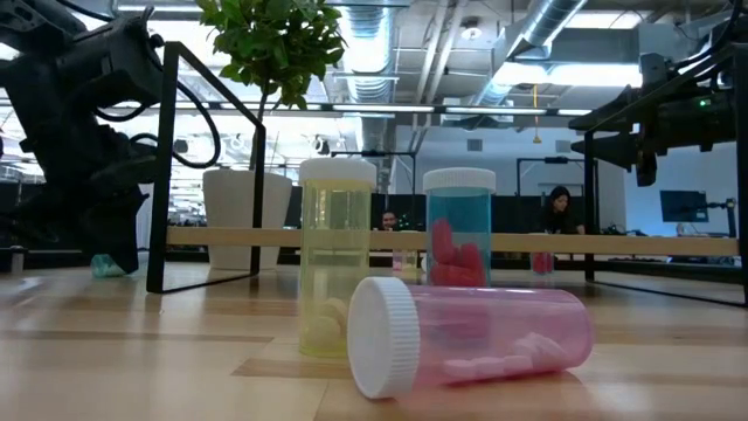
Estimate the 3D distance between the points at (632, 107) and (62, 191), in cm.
60.7
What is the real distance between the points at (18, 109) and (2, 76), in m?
0.033
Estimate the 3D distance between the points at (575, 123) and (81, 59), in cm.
53.7
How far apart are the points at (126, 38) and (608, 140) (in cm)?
56.7
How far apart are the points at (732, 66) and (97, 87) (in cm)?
64.3
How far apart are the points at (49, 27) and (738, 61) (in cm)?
67.8
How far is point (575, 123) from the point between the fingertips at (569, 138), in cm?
3.0
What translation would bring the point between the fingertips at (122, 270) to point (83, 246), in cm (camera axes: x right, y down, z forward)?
-2.8, -2.6, -1.5
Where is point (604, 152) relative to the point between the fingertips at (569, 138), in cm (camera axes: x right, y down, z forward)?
4.2, 2.0, -0.9
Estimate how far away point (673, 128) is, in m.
0.435
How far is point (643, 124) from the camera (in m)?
0.464
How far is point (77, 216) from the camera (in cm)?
34.6
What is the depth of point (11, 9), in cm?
33.2
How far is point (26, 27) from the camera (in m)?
0.328
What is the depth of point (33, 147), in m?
0.347
